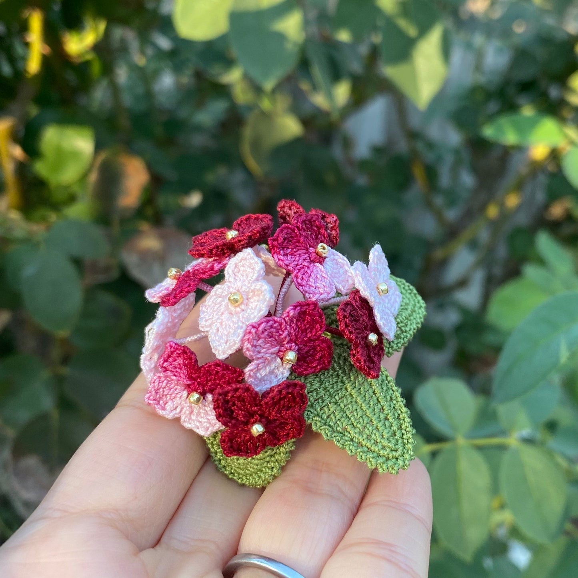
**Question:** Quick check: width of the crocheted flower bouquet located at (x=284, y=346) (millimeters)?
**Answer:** Approximately 55 millimeters.

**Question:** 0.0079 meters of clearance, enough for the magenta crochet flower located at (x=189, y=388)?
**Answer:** No

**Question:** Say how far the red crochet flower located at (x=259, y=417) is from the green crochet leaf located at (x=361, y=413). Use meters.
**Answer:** That's roughly 0.019 meters.

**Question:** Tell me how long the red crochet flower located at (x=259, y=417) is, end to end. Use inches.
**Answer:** Maybe 0.7 inches.

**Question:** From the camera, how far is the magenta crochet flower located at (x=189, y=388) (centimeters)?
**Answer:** About 15.6 centimeters.

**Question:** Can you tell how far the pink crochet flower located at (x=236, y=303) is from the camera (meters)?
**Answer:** Maybe 0.156 meters.

